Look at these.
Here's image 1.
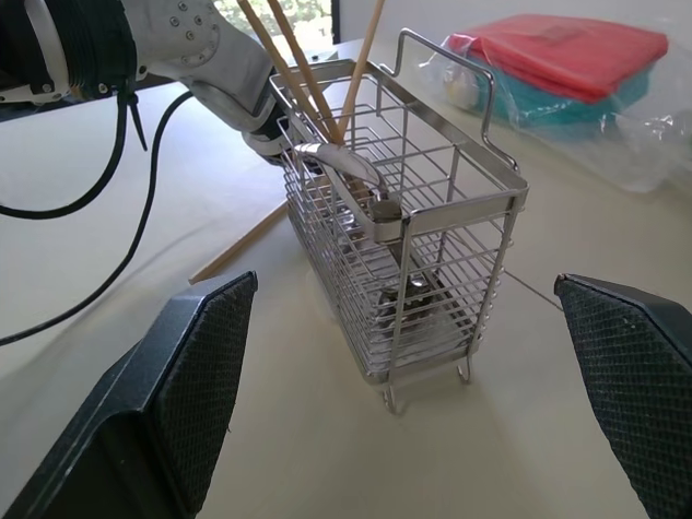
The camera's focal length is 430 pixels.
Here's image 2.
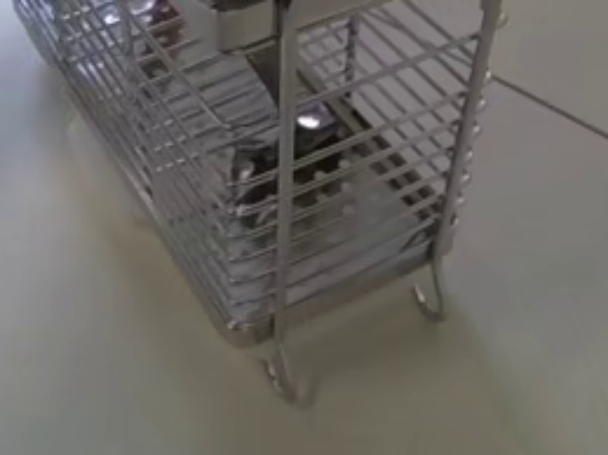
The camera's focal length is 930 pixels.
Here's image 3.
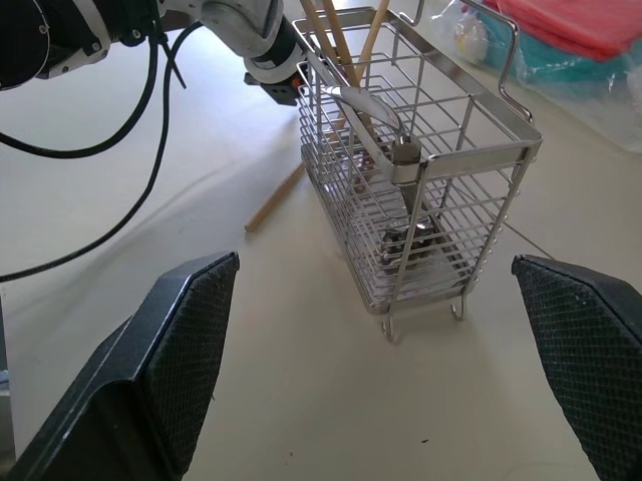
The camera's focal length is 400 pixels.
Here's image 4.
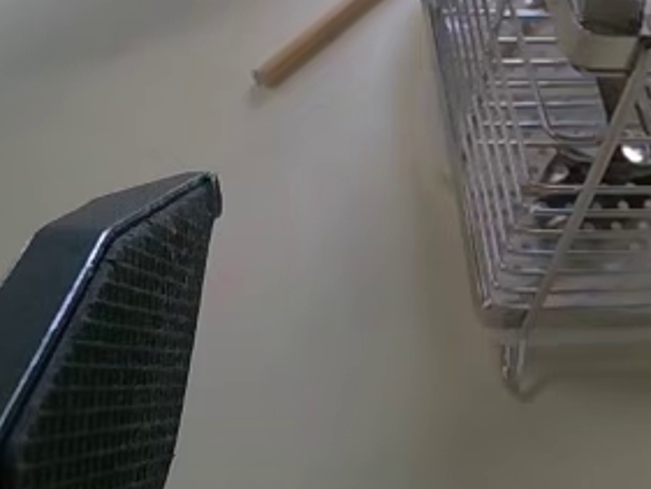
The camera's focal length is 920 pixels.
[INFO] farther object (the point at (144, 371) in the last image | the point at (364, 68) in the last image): the point at (364, 68) in the last image
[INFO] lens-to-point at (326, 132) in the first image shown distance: 27 centimeters
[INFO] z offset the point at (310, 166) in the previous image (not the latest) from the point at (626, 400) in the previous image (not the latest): 32 centimeters
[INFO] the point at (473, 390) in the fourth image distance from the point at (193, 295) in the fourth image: 21 centimeters
